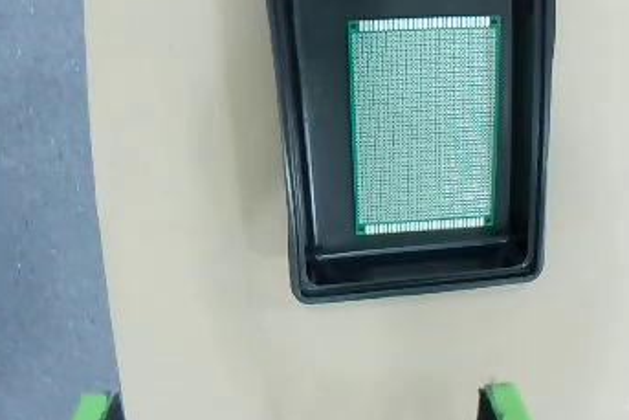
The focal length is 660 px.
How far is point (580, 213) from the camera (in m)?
0.372
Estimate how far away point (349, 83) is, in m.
0.339
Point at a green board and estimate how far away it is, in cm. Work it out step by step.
Position in the image: (424, 72)
Edges: (353, 127), (498, 122)
Span in pixels = sqrt((498 - 353)^2 + (127 - 122)^2) = 145 px
Physical span ≈ 8.0 cm
Distance from the camera = focal length * physical span / span in pixels = 660 * 8.0 / 145 = 36.4 cm
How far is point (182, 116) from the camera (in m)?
0.349
